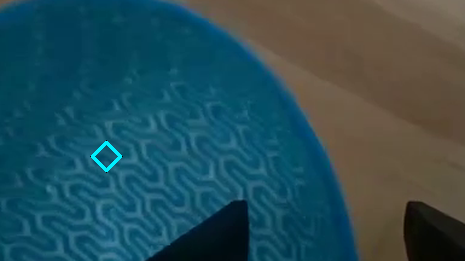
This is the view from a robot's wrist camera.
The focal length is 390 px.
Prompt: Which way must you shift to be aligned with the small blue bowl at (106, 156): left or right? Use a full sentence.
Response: The small blue bowl at (106, 156) lies to the gripper's left.

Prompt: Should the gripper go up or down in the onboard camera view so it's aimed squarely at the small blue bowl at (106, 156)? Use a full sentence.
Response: For the jaws to point directly at the small blue bowl at (106, 156), the camera frame direction is up.

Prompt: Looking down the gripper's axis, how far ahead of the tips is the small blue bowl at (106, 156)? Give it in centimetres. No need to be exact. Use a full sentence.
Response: The forward offset of the small blue bowl at (106, 156) from the gripper's fingertips along the tool axis is 1 cm.

